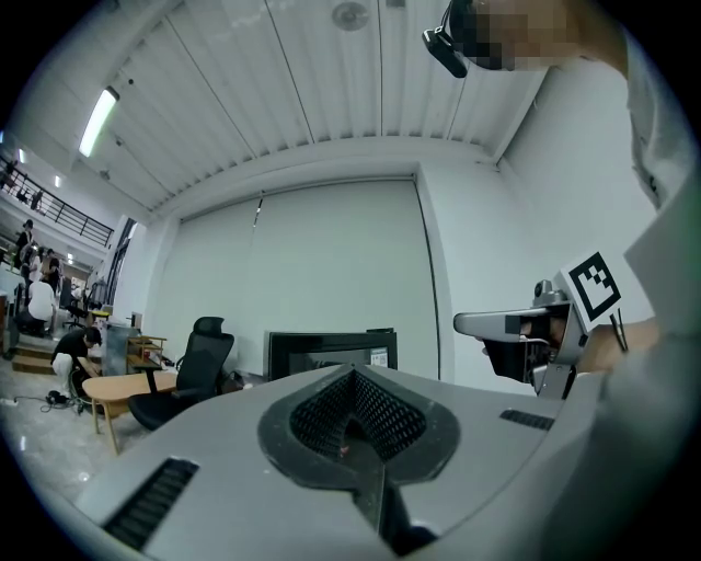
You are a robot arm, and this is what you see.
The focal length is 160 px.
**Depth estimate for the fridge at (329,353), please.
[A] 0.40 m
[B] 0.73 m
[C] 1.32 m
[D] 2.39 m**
A

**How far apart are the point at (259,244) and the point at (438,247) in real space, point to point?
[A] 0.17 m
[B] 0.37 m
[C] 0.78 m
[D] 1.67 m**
D

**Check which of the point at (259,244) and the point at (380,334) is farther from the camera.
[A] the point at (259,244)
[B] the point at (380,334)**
A

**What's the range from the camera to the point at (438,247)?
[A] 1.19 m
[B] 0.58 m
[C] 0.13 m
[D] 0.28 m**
A

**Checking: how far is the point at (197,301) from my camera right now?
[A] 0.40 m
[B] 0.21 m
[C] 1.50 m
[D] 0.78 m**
C

